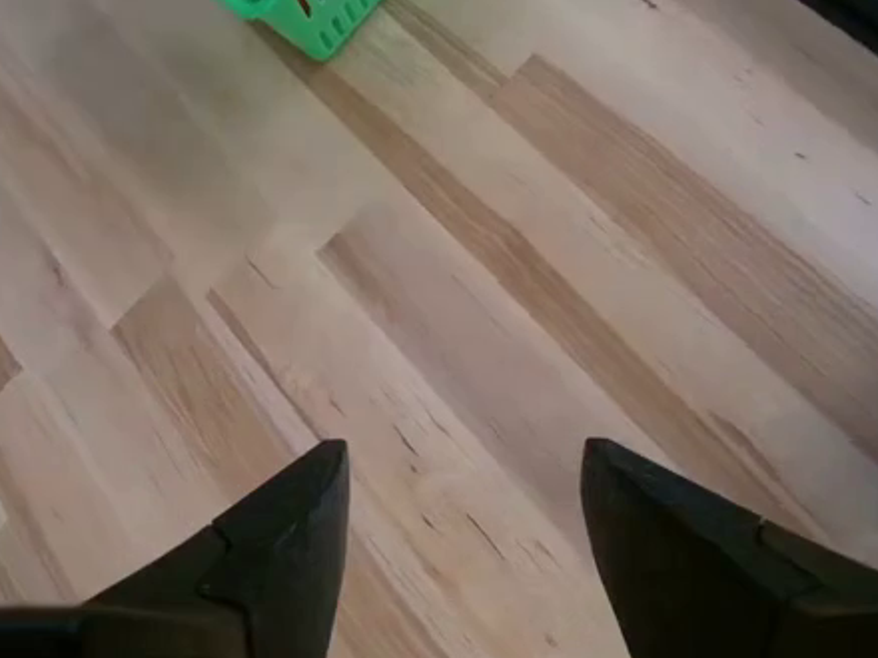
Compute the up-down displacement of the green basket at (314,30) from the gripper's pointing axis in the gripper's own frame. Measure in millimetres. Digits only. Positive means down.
-85

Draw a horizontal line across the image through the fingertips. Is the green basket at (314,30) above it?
yes

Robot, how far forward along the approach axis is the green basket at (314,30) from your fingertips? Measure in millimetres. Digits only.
172

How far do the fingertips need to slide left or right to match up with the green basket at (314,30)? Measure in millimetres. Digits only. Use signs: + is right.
-48

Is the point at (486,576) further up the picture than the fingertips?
no

